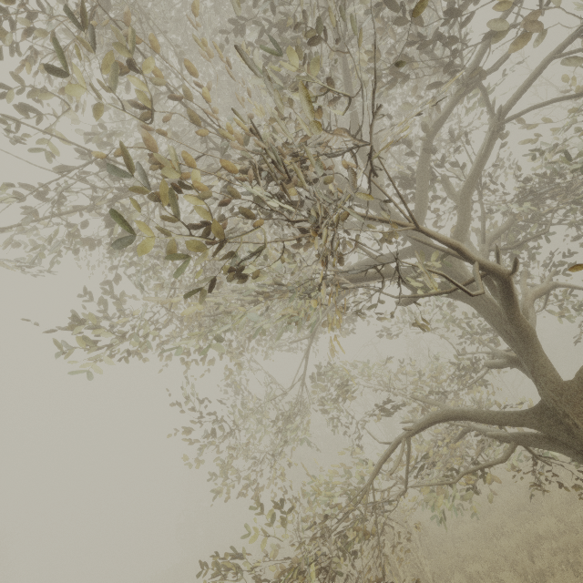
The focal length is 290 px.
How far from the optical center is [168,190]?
2295mm

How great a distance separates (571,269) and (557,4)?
11.4 ft

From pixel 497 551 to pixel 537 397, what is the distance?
31789mm

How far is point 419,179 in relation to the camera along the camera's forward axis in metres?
5.71

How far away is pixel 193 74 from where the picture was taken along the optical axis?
106 inches

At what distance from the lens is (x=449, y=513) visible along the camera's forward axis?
12.7 meters

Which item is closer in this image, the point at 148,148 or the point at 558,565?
the point at 148,148

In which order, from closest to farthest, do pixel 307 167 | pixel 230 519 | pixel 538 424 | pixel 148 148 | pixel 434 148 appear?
1. pixel 148 148
2. pixel 307 167
3. pixel 538 424
4. pixel 434 148
5. pixel 230 519

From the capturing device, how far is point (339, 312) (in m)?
3.06

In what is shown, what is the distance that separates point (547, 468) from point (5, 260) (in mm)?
19377

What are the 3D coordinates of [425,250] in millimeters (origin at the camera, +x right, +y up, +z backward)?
(2672, 806, -5797)

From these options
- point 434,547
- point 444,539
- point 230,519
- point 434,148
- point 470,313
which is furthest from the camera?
point 230,519

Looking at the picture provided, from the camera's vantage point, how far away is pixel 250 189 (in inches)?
93.9

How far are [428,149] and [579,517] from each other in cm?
1066

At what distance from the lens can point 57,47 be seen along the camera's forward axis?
2.00 metres

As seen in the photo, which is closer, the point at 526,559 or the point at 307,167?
the point at 307,167

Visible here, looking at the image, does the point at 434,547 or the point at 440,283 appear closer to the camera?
the point at 440,283

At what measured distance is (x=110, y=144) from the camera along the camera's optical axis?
532 centimetres

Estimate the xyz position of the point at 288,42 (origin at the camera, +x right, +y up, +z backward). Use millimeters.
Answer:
(-50, 3943, -4613)
